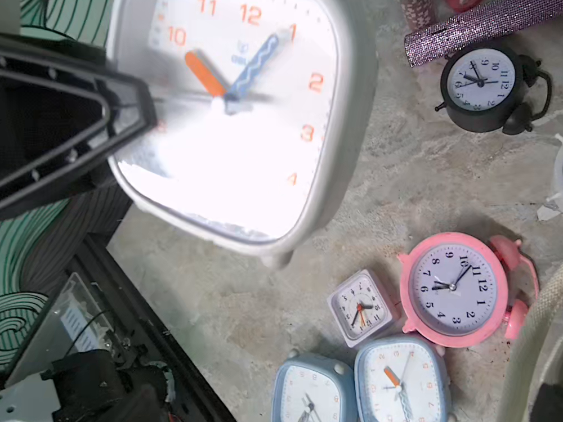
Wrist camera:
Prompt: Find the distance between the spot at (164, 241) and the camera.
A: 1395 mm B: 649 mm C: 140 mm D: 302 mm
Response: B

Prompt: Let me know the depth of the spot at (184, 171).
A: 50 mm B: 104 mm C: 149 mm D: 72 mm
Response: C

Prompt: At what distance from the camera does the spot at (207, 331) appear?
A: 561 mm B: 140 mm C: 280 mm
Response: A

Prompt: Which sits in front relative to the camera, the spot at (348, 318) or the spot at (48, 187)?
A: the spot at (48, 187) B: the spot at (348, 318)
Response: A

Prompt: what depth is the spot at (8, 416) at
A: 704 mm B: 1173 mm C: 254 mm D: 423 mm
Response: D

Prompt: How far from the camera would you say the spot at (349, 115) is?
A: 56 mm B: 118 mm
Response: B

